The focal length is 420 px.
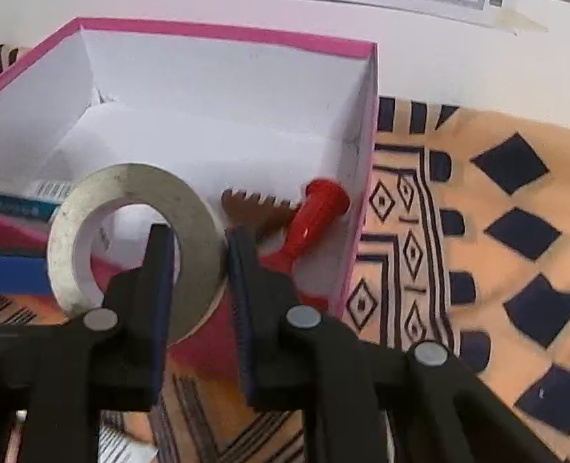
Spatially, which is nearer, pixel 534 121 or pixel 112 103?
pixel 534 121

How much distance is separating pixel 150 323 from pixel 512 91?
1.244 feet

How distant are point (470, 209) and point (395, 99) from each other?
4.68 inches

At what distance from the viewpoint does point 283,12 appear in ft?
1.117

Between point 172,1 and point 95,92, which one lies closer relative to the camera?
point 172,1

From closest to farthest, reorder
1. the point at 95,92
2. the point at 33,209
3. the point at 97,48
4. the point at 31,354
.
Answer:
the point at 31,354, the point at 33,209, the point at 97,48, the point at 95,92

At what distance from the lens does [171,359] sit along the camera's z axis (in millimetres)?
255

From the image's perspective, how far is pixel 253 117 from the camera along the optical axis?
0.388 metres

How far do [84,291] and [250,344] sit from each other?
0.068 meters

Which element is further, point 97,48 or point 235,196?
point 97,48

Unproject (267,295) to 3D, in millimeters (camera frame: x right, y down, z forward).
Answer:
(-4, 14, 95)

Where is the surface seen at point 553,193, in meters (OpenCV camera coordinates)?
(0.265, -0.019, 0.354)

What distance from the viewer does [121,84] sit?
391 millimetres

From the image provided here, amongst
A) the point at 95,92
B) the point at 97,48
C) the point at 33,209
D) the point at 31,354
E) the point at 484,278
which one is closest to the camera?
the point at 31,354

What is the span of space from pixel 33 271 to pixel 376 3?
0.326m

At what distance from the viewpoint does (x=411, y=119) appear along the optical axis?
0.357 m

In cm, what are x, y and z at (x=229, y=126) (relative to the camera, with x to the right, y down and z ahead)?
(-5.2, -10.0, 39.3)

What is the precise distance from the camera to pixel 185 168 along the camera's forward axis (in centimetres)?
35.8

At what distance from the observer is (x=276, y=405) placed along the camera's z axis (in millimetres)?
79

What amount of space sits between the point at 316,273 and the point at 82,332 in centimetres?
22.9

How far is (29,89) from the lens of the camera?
12.07 inches

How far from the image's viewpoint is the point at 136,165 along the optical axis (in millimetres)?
121

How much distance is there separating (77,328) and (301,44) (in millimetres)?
300
